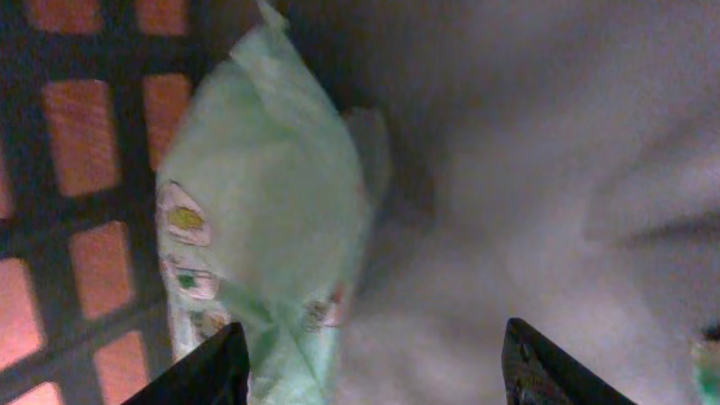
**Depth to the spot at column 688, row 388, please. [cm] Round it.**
11 centimeters

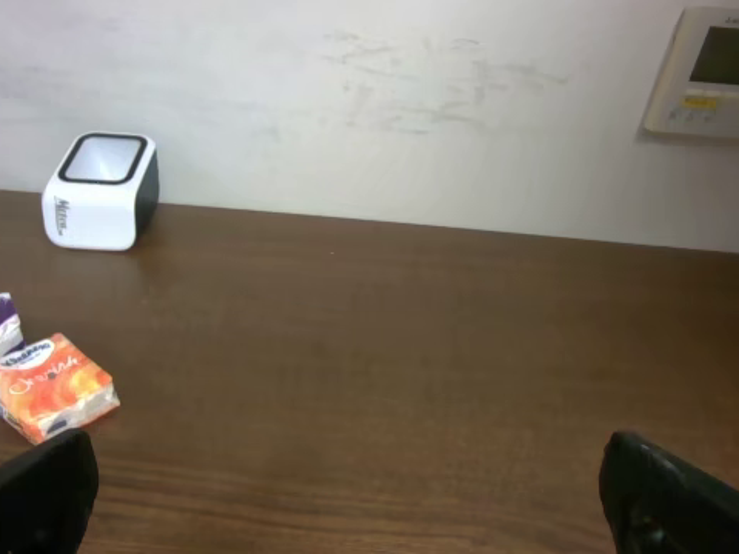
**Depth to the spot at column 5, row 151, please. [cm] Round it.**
58 centimeters

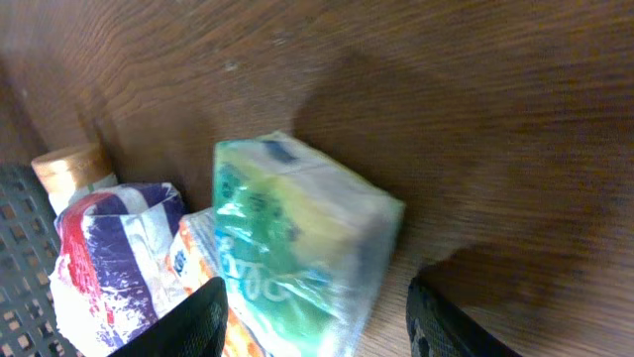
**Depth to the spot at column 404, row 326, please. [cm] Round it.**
11 centimeters

